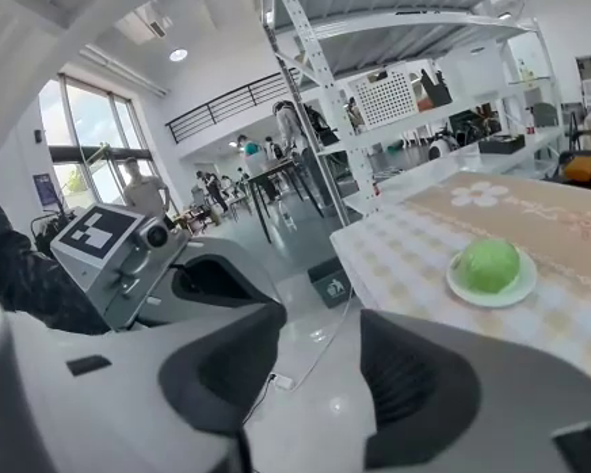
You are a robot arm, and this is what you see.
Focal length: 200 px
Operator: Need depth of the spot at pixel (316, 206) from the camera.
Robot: 2.3 m
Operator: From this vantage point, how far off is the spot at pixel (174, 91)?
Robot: 4.9 m
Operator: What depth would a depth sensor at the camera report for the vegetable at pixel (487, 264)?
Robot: 0.2 m
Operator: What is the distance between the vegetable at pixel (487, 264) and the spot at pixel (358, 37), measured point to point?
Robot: 1.0 m
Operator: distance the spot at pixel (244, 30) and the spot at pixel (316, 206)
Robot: 6.0 m
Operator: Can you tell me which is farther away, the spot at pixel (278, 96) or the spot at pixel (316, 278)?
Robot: The spot at pixel (278, 96)
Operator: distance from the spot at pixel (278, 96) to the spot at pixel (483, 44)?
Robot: 5.9 m
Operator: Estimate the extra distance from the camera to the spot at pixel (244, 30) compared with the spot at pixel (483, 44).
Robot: 3.7 m
